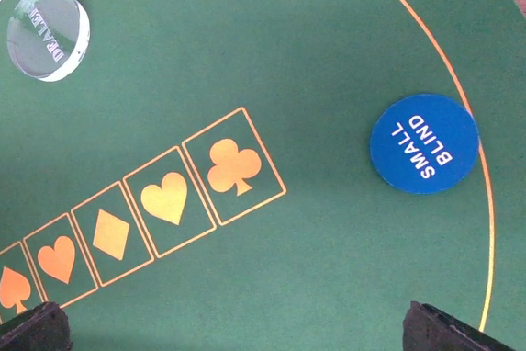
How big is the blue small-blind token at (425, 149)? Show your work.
True span: about 4.9 cm
Endpoints: (425, 94), (425, 193)
Span in the image = 193 - 94 = 99 px
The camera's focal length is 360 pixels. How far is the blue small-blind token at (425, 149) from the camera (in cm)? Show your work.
Depth = focal length * true span / span in the image = 360 * 4.9 / 99 = 17.8 cm
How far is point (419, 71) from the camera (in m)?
0.178
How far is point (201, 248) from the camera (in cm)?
21.2
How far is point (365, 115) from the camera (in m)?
0.186
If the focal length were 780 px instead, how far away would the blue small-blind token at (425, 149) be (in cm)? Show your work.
Depth = focal length * true span / span in the image = 780 * 4.9 / 99 = 38.6 cm
